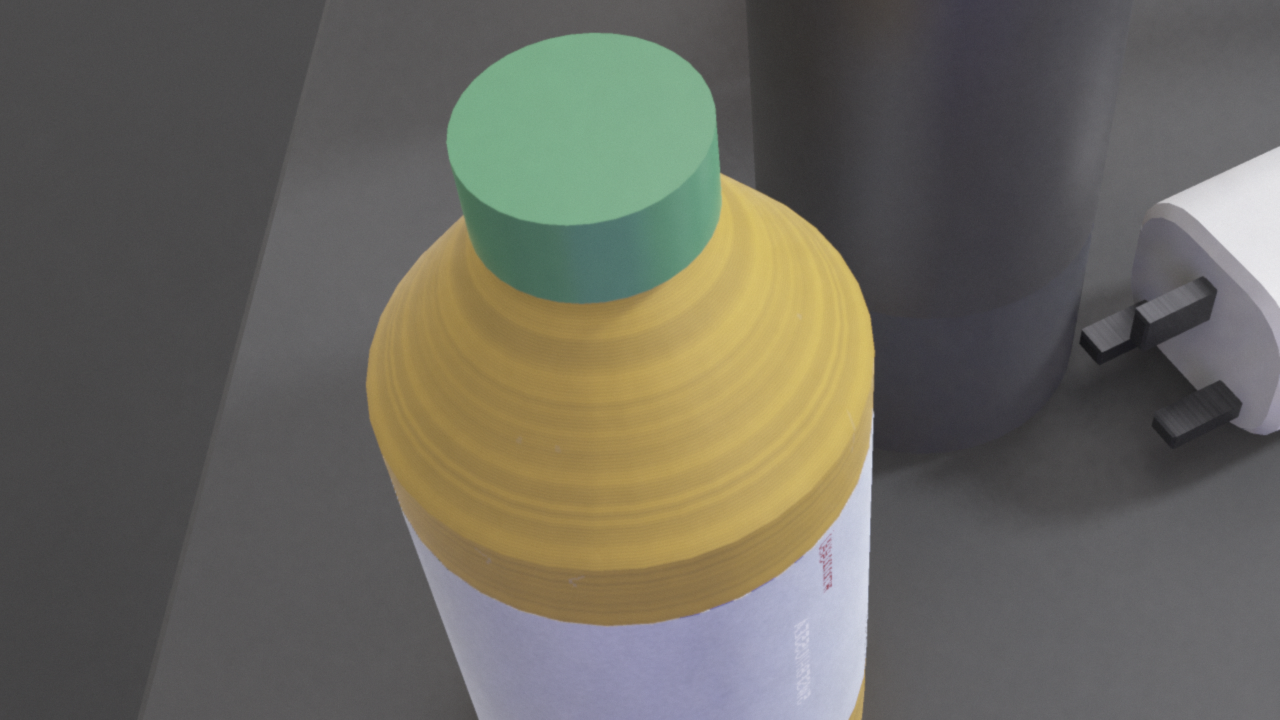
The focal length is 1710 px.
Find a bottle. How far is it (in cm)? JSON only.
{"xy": [629, 409], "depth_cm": 19.6}
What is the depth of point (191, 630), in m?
0.309
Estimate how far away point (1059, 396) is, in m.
0.323
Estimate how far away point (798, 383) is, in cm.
20.4
